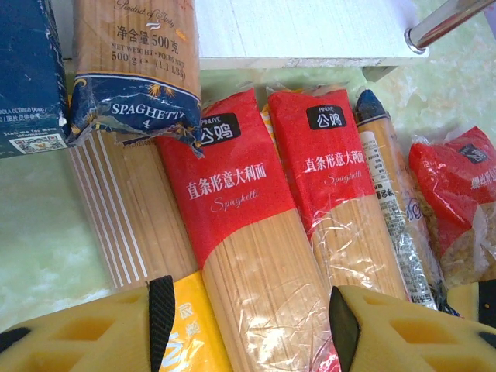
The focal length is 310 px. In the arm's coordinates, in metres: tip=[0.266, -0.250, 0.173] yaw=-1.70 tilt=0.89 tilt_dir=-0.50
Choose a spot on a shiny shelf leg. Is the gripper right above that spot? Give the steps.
Shiny shelf leg: at (449, 19)
Spot straight below the gripper: (174, 278)
Offset right in the image ~ 0.227 m
Offset up in the image ~ 0.241 m
Image right, in the arm's axes = (cos(yaw), sin(yaw)) = (cos(-1.70), sin(-1.70)) = (-0.129, -0.992)
Image up, in the arm's axes = (-sin(yaw), cos(yaw)) = (0.992, -0.129)
Move = offset right * image right + offset up * image up = 0.227 * (-0.129, -0.992) + 0.241 * (0.992, -0.129) = (0.210, -0.256) m
Target = tip + move = (0.266, -0.250) + (0.210, -0.256) = (0.476, -0.506) m
Length of the move = sqrt(0.210**2 + (-0.256)**2) = 0.331 m
Lined up (within 0.02 m)? 0.331 >= 0.02, so no
